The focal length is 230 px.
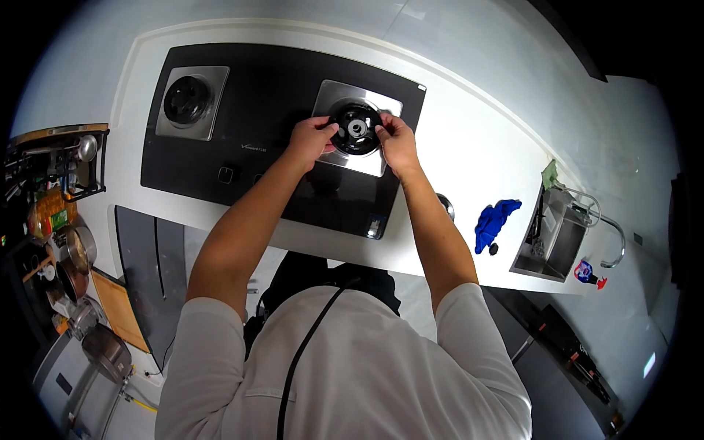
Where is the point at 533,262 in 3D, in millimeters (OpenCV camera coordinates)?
(1121, 190, 955)

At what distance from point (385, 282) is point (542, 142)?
80.2cm

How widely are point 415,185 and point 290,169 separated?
230mm

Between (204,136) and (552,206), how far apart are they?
1.536m

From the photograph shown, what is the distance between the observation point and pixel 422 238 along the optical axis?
398 millimetres

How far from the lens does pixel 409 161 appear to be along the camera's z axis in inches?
16.27

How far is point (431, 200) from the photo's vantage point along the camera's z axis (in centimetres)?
38.9

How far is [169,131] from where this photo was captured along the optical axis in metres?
0.421

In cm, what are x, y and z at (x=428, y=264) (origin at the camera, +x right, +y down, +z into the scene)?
(15.9, 6.2, 39.3)

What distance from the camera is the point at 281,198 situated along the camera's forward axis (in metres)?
0.371

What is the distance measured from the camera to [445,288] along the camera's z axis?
351 mm

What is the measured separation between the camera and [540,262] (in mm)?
965

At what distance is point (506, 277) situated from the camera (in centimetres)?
73.9

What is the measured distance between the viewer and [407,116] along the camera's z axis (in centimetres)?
48.6

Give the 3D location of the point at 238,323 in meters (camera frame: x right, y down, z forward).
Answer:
(-0.131, 0.116, 0.243)
